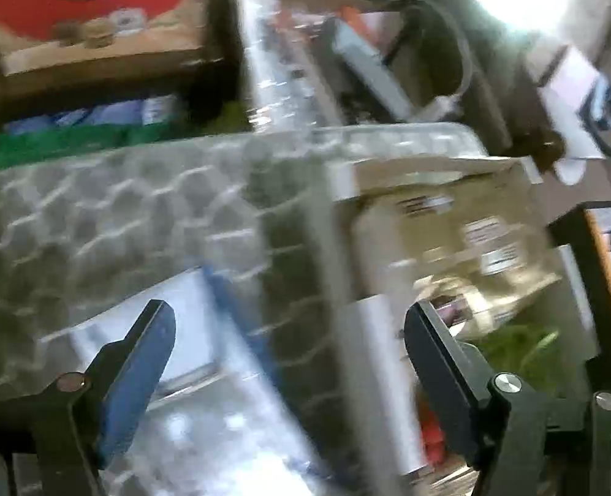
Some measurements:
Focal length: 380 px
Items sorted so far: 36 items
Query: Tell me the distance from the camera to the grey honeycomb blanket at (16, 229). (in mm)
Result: 193
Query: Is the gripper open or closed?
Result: The gripper is open, with its two fingers held well apart.
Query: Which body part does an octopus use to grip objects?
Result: An octopus grips objects with its arms, which are lined with suckers.
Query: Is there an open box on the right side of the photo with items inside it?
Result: Yes, there is.
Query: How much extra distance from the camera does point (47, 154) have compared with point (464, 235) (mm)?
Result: 241
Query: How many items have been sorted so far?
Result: So far, 36 items have been sorted.
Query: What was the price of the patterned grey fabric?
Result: The photo cannot show that.
